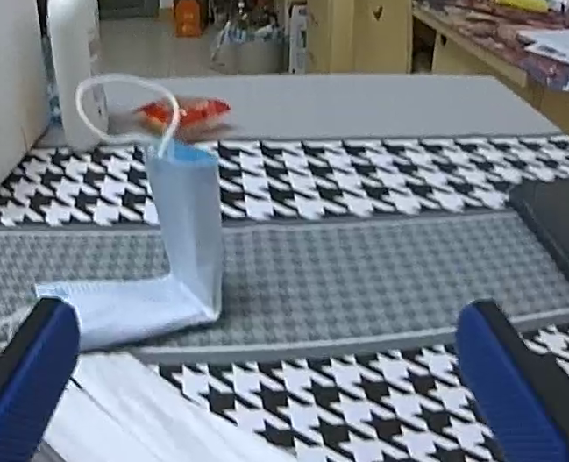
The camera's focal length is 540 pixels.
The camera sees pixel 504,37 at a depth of 0.80 m.
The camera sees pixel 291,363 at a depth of 0.26 m.
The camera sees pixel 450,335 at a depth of 0.28 m.
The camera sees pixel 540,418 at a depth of 0.08 m.
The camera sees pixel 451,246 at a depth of 0.35 m.
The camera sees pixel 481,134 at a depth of 0.49 m.
